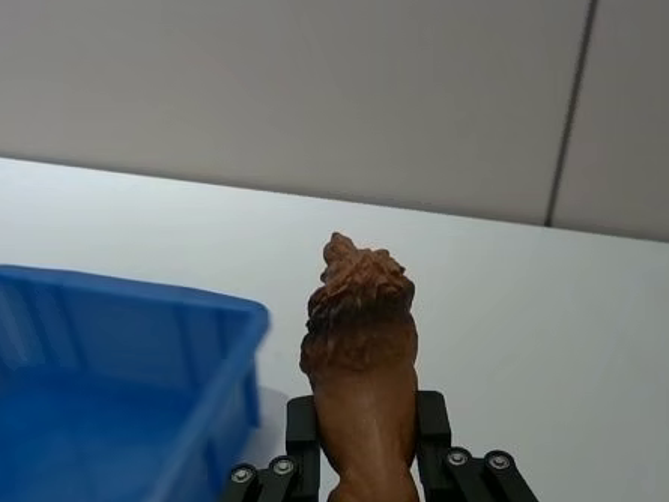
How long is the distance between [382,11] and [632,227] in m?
0.272

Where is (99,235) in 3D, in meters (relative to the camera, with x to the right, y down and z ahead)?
(-0.198, -0.013, 0.505)

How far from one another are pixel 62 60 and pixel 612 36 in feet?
1.549

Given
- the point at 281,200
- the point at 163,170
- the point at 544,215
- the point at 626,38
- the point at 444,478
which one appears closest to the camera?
the point at 444,478

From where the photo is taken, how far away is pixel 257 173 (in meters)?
0.565

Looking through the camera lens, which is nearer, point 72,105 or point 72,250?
point 72,250

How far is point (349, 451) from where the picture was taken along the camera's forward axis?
15.2 centimetres

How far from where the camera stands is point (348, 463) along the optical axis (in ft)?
0.495

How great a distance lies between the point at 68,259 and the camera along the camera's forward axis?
1.569ft

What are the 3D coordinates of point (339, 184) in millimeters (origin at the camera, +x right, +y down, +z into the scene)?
(4, -61, 548)

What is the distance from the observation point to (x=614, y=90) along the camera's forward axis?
0.442 metres

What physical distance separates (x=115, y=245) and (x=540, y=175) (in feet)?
1.174

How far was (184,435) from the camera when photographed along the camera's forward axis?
0.243 m

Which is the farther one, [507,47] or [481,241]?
[481,241]

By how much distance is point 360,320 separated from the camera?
0.512 ft

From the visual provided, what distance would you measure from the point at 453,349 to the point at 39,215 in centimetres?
38.1

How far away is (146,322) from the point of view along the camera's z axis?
0.328 meters

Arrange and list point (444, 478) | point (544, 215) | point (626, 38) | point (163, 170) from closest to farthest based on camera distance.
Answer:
1. point (444, 478)
2. point (626, 38)
3. point (544, 215)
4. point (163, 170)

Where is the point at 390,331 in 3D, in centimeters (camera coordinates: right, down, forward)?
(1.5, 2.1, 15.7)

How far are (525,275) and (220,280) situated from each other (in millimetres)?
232

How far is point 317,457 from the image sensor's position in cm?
15.0

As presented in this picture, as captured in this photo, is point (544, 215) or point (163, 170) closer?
point (544, 215)

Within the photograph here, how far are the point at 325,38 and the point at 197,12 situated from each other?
111mm
